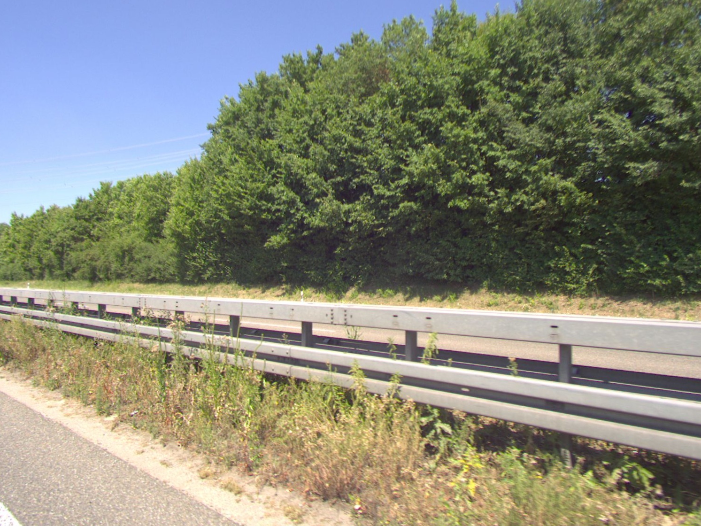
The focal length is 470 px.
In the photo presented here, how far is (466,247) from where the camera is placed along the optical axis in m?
27.3

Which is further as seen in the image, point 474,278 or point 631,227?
point 474,278

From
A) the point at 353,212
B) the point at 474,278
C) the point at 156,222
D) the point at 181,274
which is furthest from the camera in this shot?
the point at 156,222

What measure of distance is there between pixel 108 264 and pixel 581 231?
5417 centimetres

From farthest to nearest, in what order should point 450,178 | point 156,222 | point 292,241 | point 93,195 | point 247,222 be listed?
point 93,195 > point 156,222 > point 247,222 > point 292,241 > point 450,178

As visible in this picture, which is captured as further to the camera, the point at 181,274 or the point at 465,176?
the point at 181,274

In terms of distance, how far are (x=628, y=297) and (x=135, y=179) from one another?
6568cm

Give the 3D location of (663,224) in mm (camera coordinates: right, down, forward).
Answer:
(14036, -1680, 21806)

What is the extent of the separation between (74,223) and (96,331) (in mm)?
71457

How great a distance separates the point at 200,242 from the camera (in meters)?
43.3

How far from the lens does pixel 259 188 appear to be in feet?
113

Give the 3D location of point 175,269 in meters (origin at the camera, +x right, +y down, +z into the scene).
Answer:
(-18.00, 0.62, 47.35)

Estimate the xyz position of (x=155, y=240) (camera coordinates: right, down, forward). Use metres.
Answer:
(-22.58, -2.49, 53.24)

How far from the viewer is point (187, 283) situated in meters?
46.8

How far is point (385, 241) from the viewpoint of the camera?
31.6m

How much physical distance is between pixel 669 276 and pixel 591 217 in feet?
13.1

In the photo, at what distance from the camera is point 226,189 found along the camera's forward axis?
35.9 metres

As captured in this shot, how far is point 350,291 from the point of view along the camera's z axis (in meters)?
32.7

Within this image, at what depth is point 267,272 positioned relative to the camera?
38439mm

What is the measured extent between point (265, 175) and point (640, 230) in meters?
25.1

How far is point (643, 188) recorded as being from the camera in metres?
23.1

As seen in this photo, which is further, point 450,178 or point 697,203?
point 450,178

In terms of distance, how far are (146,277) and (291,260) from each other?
924 inches
